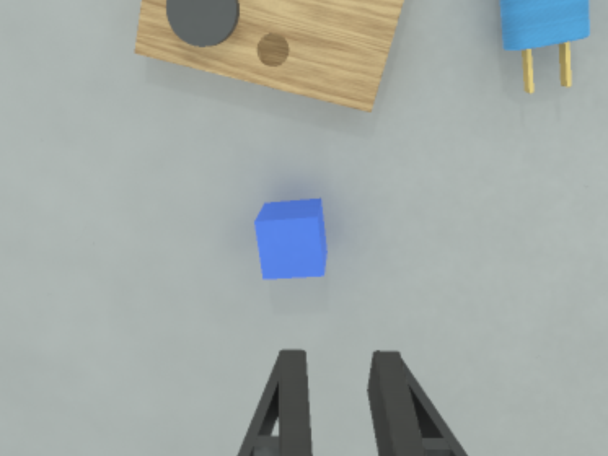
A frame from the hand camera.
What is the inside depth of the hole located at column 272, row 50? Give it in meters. 0.008
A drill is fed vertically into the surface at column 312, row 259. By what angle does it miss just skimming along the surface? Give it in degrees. 89
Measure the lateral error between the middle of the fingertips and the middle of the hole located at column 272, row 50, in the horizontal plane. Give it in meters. 0.082
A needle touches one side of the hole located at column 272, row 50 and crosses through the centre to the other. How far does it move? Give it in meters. 0.013
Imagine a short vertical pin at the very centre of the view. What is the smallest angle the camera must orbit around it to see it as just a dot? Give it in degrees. 21
